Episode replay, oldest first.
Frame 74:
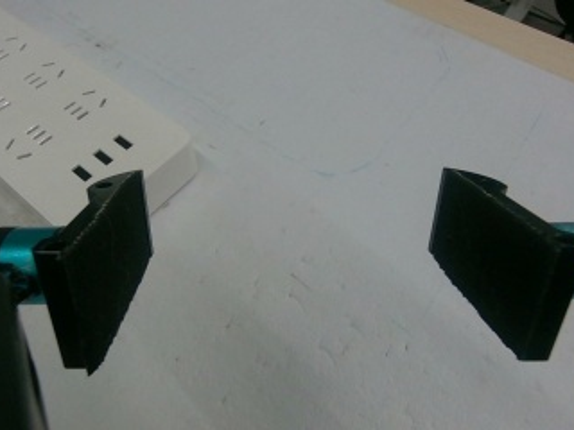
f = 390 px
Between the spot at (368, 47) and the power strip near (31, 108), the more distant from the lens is the spot at (368, 47).
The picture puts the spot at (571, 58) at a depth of 322mm.
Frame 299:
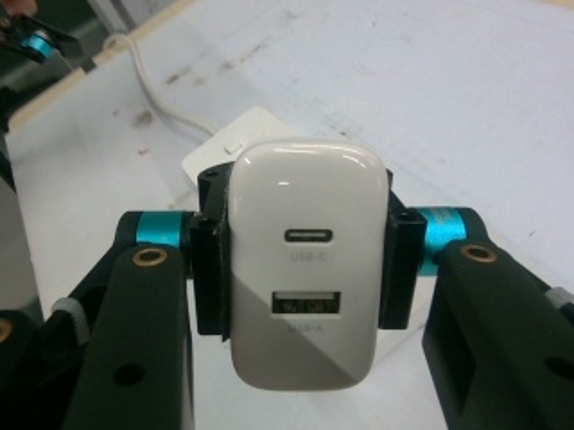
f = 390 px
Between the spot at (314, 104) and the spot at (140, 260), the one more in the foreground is the spot at (140, 260).
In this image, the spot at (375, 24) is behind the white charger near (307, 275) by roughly 312mm.
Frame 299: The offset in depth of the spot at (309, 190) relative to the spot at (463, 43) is -263mm.
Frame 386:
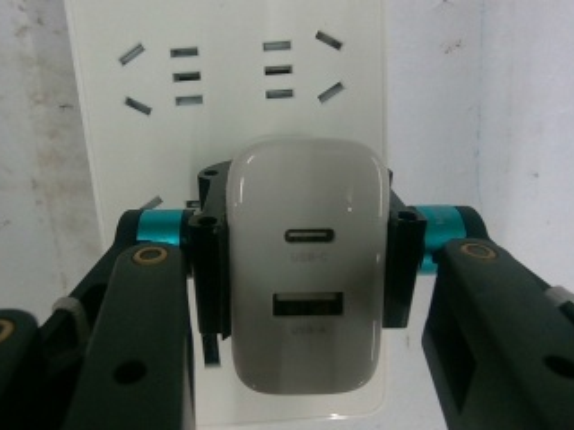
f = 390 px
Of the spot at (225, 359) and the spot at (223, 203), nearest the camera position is the spot at (223, 203).
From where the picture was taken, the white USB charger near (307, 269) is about 87mm away.
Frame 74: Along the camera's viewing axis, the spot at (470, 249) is 99mm out.
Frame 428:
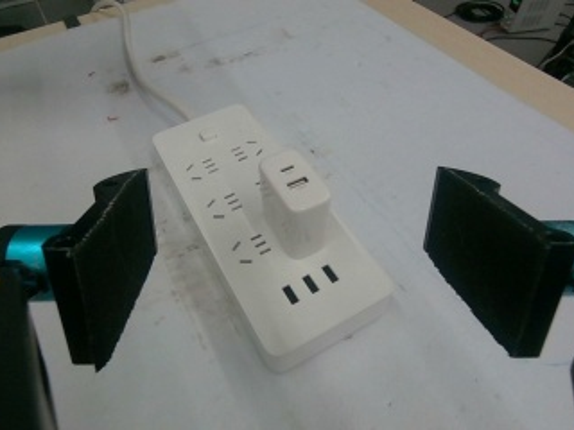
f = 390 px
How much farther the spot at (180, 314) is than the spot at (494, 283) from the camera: 162mm.
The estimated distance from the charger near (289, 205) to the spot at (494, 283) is 136mm.
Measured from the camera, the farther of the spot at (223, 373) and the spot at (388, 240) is the spot at (388, 240).
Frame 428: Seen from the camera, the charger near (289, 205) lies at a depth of 217mm.
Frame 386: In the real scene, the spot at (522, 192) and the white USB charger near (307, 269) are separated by 106mm, point to point.
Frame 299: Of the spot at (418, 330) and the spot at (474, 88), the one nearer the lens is the spot at (418, 330).
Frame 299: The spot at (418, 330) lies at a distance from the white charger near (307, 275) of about 165mm.
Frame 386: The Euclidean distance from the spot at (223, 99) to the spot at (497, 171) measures 104mm.
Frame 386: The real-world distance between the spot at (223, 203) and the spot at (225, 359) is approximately 50mm.
